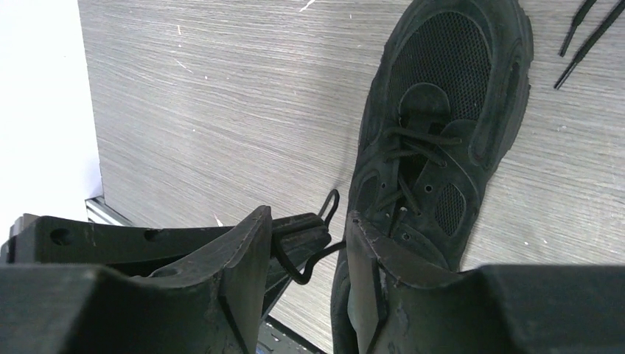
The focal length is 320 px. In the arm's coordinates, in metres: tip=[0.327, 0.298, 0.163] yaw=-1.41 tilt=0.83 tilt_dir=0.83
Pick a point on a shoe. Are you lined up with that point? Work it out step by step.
Shoe: at (446, 105)
Where the gripper would land if it went straight down: (371, 180)
Offset right in the picture ~ 0.039 m
Offset up in the picture ~ 0.049 m
Picture right, in the arm's axes = (cos(yaw), sin(yaw)) = (cos(-1.41), sin(-1.41)) = (0.160, -0.987)
Picture up, in the arm's axes = (-sin(yaw), cos(yaw)) = (0.987, 0.160)
Move = offset right * picture right + offset up * picture up = 0.039 * (0.160, -0.987) + 0.049 * (0.987, 0.160) = (0.055, -0.031) m
New position = tip + move = (0.327, 0.298) + (0.055, -0.031) = (0.382, 0.267) m
Distance to move = sqrt(0.055**2 + (-0.031)**2) = 0.063 m
Lined up (within 0.02 m)? 0.063 >= 0.02, so no
